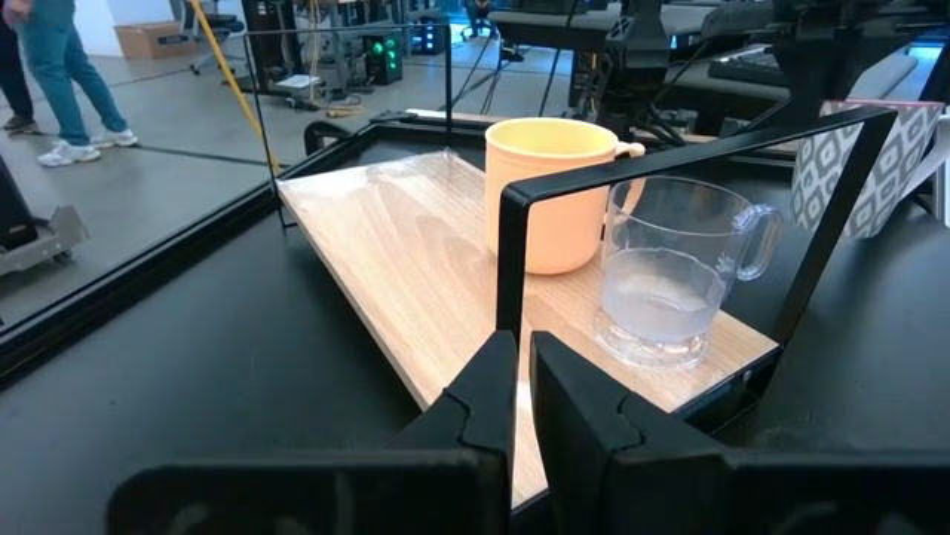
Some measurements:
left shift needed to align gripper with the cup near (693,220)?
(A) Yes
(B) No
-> B
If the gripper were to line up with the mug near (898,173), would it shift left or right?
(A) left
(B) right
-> B
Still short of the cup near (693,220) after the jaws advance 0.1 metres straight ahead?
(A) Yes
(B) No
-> A
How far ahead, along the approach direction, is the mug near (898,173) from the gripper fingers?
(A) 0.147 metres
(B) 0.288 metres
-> B
